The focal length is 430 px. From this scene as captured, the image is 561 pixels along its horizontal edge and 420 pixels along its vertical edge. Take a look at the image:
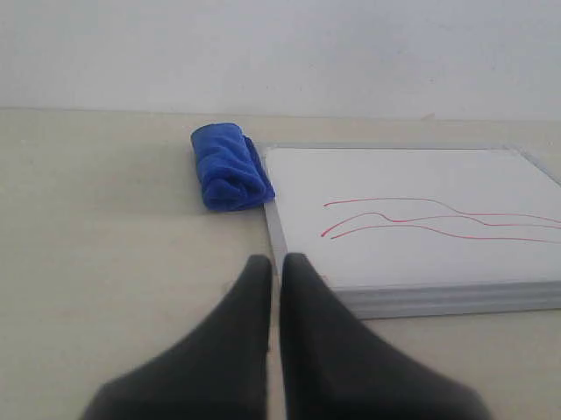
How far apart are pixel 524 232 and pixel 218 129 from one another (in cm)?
36.9

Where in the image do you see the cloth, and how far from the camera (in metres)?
(230, 167), 0.454 metres

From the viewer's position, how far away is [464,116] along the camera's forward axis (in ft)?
2.413

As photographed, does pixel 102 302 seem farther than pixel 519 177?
No

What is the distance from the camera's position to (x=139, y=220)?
438mm

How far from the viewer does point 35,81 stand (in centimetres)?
60.9

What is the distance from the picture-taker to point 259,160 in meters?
0.536

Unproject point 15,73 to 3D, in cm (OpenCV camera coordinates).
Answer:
(-36.2, -16.1, 59.9)

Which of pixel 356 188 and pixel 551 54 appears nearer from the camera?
pixel 356 188

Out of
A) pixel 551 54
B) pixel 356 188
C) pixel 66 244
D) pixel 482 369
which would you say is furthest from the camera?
pixel 551 54

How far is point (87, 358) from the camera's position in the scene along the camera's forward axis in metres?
0.303

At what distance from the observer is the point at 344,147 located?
60.9 centimetres

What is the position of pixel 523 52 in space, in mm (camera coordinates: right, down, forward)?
(380, -214, 676)

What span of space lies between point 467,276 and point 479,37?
0.417 meters

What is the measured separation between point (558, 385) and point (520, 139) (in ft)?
1.541

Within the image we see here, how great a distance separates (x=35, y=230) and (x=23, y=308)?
0.330ft

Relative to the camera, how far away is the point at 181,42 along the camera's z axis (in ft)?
1.984

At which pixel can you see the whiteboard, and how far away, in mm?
(394, 175), 553 mm

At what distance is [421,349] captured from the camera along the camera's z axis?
1.085 ft

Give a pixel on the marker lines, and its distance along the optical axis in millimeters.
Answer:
(421, 220), 474 millimeters
